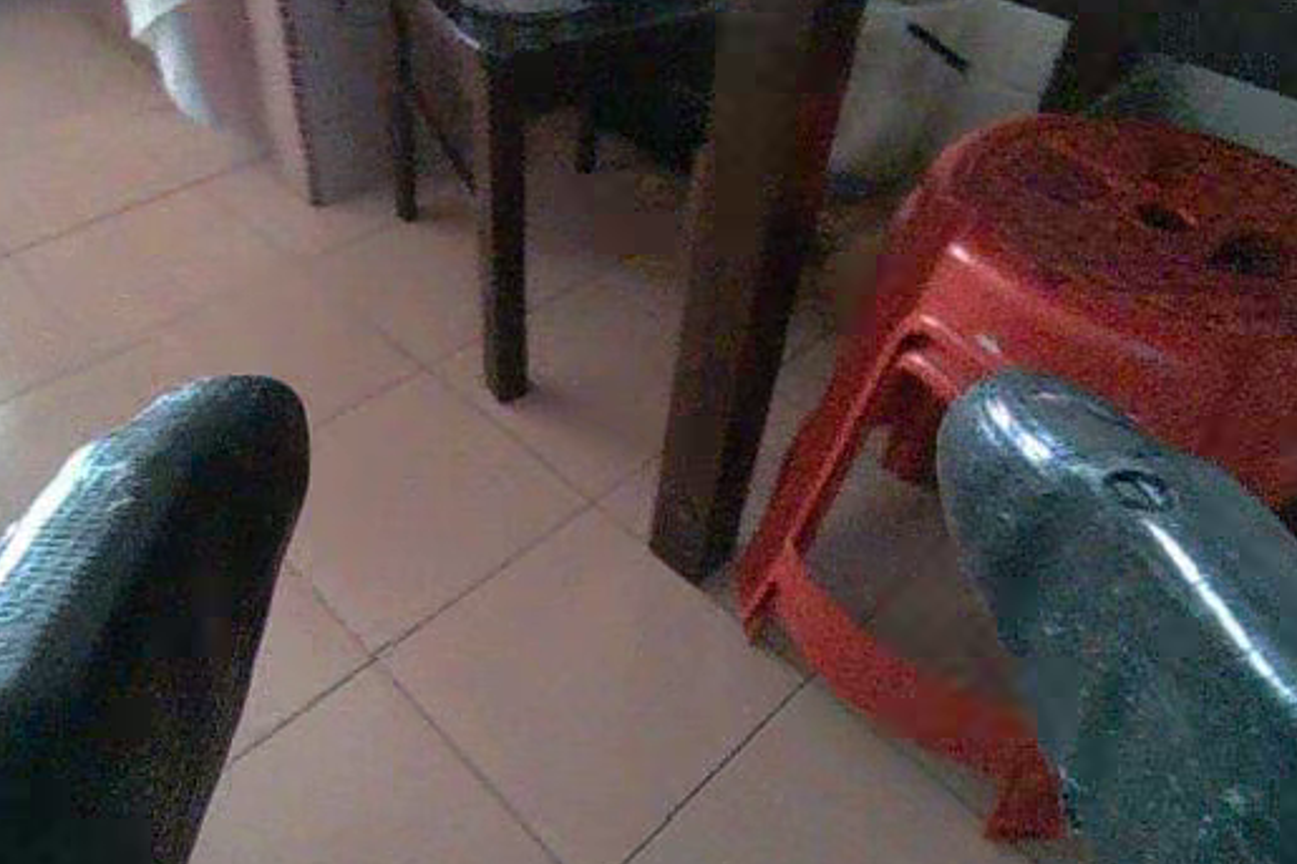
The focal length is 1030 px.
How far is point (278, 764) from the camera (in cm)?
84.1
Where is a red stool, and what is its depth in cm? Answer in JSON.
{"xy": [1167, 268], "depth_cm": 60.3}
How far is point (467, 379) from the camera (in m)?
1.17
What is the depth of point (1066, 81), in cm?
105.0
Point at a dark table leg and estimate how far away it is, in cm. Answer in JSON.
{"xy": [787, 49], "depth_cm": 61.7}
